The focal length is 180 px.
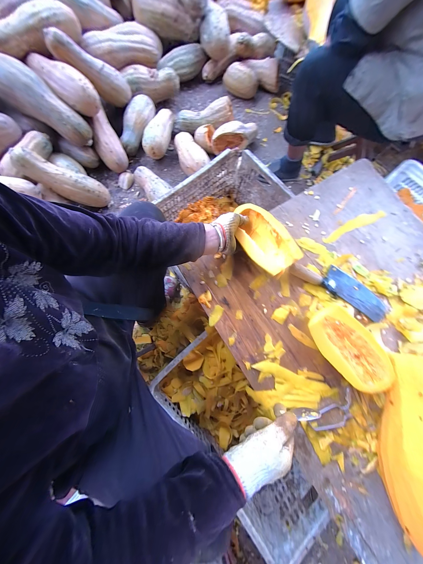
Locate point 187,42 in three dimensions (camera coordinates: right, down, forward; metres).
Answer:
(-0.128, -1.257, 0.962)

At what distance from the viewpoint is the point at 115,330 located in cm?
38.7

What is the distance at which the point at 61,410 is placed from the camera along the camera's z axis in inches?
8.71

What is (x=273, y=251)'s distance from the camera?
442 mm

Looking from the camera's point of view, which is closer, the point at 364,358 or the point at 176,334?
the point at 364,358

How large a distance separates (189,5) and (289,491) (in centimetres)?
205.2

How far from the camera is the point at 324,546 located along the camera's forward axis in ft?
2.106

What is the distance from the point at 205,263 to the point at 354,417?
51.0cm

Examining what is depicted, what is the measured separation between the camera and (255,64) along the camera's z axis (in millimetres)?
1029

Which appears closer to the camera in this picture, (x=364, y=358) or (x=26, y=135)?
(x=364, y=358)

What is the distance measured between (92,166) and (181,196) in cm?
53.9

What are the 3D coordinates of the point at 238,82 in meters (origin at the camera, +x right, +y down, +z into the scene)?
(0.154, -1.128, 1.038)

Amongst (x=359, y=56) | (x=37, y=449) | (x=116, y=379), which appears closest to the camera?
(x=37, y=449)

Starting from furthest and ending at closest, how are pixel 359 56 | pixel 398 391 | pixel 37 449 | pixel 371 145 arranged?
pixel 371 145 > pixel 359 56 > pixel 398 391 > pixel 37 449

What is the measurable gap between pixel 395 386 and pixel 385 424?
83 mm

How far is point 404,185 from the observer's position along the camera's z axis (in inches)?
29.39

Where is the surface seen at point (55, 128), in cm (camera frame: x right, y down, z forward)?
(-62.6, -61.8, 73.8)

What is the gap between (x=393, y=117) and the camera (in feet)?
1.916

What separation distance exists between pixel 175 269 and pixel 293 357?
40.9cm

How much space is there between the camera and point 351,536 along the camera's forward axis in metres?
0.382

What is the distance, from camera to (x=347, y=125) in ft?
2.356

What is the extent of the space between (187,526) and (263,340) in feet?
1.040
